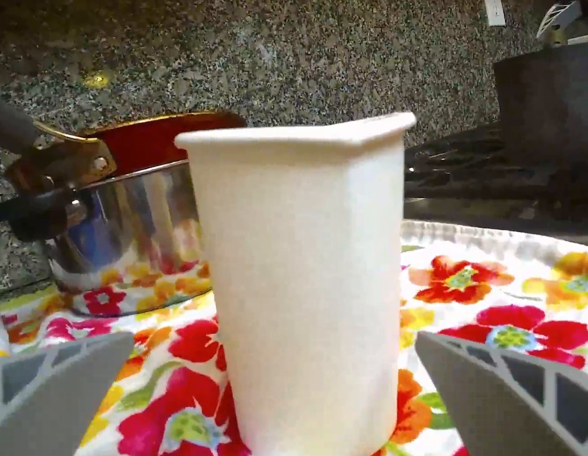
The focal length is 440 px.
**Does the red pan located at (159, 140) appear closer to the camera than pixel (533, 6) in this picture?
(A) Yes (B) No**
(A) Yes

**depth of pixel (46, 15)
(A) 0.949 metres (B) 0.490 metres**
(B) 0.490 metres

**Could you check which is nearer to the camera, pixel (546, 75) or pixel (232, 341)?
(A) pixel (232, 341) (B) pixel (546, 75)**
(A) pixel (232, 341)

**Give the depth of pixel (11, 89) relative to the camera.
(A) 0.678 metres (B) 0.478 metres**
(B) 0.478 metres

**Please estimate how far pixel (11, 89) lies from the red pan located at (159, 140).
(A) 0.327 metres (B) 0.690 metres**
(A) 0.327 metres

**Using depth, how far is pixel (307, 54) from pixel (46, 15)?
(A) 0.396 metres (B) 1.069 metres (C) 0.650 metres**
(A) 0.396 metres

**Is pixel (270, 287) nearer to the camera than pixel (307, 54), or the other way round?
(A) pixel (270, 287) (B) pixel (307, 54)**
(A) pixel (270, 287)

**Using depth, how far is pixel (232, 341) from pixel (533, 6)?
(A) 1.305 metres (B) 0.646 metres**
(A) 1.305 metres

